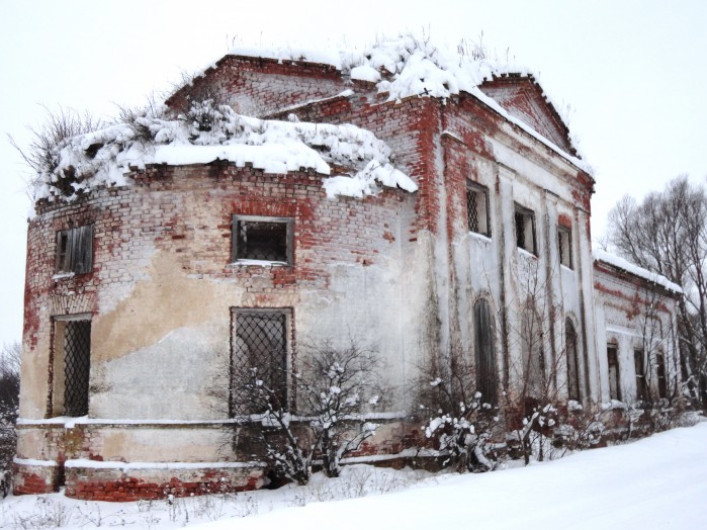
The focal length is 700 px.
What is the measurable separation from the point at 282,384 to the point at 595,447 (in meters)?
8.57

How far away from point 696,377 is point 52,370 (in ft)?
86.9

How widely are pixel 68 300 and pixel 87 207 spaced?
1.46 metres

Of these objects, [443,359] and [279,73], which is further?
[279,73]

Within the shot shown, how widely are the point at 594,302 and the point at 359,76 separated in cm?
929

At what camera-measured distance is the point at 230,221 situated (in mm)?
10426

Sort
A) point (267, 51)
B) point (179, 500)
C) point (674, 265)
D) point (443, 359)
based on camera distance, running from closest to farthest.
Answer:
point (179, 500), point (443, 359), point (267, 51), point (674, 265)

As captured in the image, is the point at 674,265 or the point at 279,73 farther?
the point at 674,265

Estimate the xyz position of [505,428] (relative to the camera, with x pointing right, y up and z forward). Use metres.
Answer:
(2.72, -2.93, 12.58)

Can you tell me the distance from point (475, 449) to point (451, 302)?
7.84 feet

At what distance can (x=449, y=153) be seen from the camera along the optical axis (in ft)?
39.9

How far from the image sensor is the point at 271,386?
1034cm

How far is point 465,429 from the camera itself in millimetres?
10802

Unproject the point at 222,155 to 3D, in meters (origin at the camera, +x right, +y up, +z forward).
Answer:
(-1.93, 1.61, 10.30)

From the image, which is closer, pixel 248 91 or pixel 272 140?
pixel 272 140

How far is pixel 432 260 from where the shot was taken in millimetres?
11422

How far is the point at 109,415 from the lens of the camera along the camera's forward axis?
9945mm

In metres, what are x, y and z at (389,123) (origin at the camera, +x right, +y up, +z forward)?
(0.64, 2.46, 12.25)

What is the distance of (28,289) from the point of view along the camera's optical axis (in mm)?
11660

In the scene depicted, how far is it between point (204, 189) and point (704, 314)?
25.5m

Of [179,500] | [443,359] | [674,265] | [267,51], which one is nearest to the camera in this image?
[179,500]

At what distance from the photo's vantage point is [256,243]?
1080cm

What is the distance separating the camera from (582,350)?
16606 millimetres
